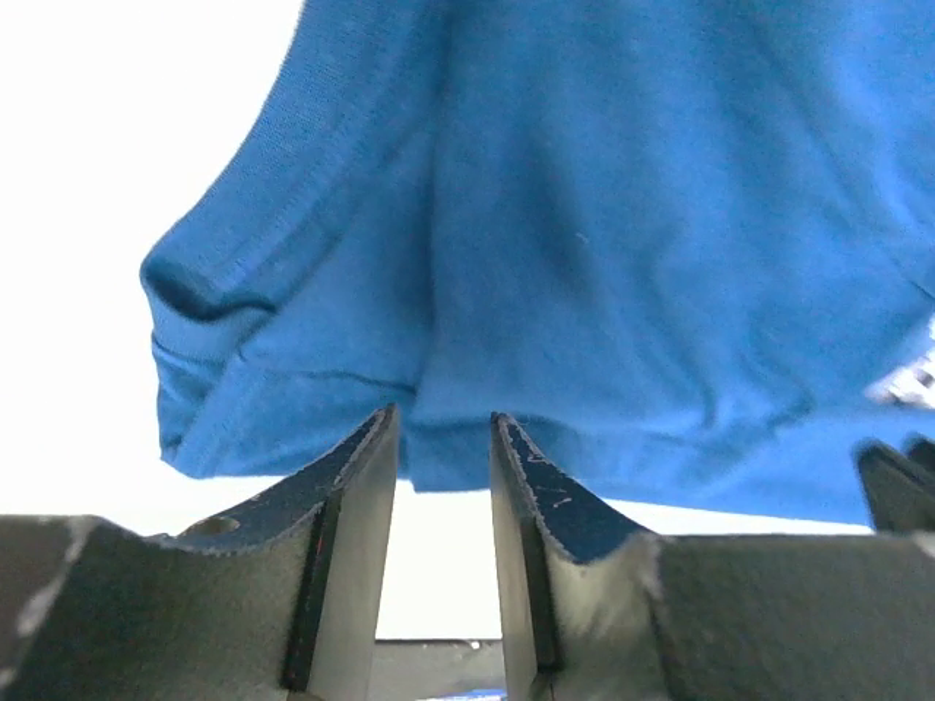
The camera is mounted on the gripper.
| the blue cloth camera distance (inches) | 7 |
